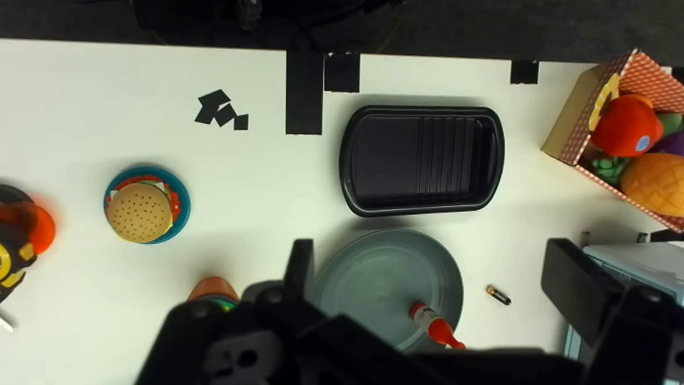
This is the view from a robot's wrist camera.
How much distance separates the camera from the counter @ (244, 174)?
I'd say 22 inches.
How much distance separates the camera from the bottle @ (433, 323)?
I'd say 23 inches.
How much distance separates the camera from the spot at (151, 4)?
I'd say 45 inches.
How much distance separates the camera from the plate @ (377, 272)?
I'd say 25 inches.
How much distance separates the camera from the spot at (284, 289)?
I'd say 5 inches.
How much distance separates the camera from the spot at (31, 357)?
I'd say 22 inches.
